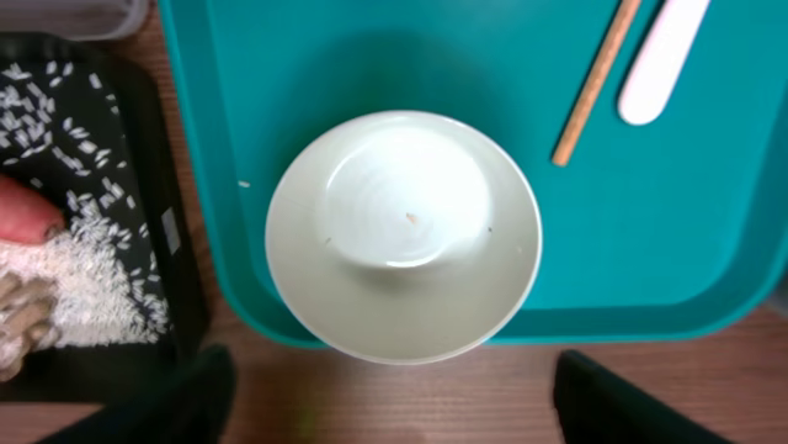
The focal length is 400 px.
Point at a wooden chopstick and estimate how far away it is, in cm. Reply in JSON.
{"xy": [613, 37], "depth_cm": 17.7}
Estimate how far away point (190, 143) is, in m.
0.192
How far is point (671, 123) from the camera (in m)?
0.195
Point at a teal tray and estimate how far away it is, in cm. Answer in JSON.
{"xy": [663, 204], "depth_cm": 21.0}
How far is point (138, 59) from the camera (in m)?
0.194
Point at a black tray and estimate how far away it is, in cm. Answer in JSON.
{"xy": [96, 374], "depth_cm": 24.5}
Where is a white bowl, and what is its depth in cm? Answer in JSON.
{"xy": [403, 227], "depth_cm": 21.7}
